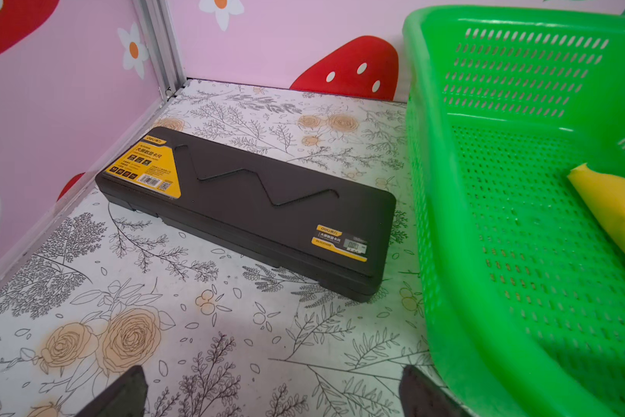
[INFO] the green basket near (x=533, y=97) L/R: right
[INFO] camera range to the green basket near (x=533, y=97): 28.6 cm
